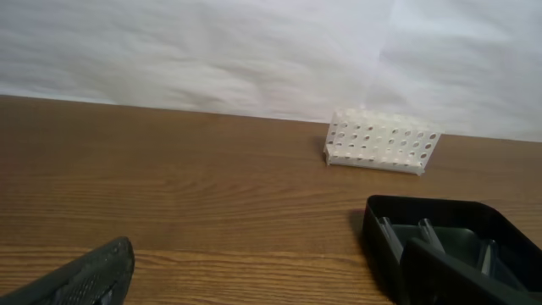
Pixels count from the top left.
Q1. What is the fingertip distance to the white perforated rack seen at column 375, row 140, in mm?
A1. 427 mm

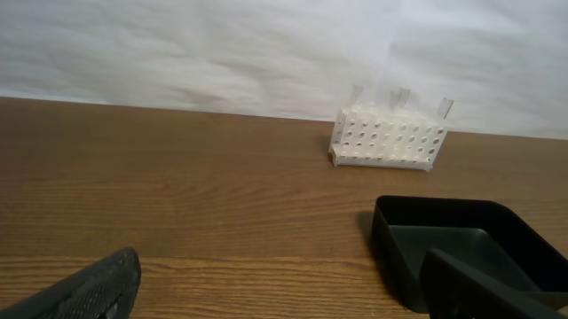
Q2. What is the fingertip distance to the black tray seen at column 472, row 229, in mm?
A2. 389 mm

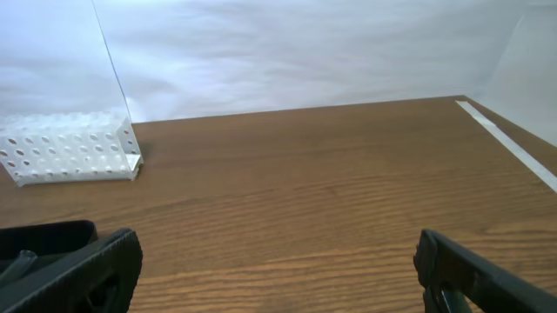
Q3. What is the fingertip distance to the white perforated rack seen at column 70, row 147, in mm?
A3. 441 mm

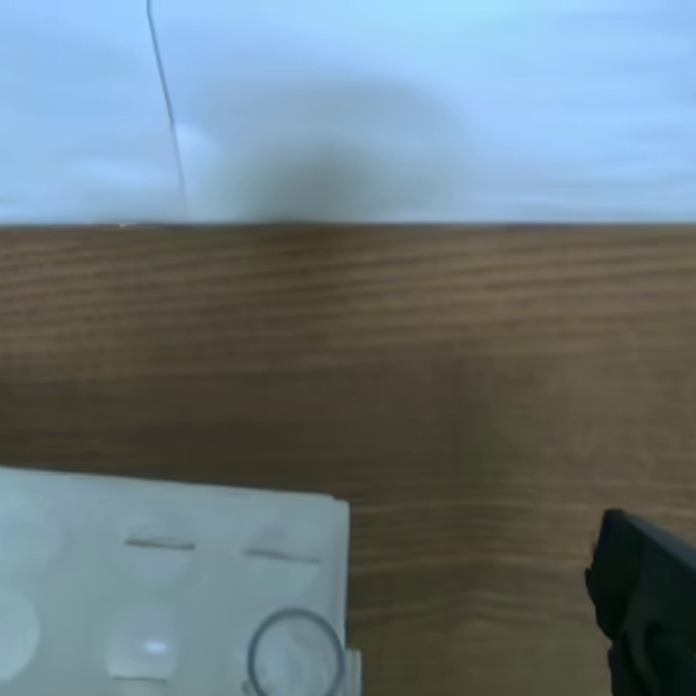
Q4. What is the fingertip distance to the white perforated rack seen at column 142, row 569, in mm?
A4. 68 mm

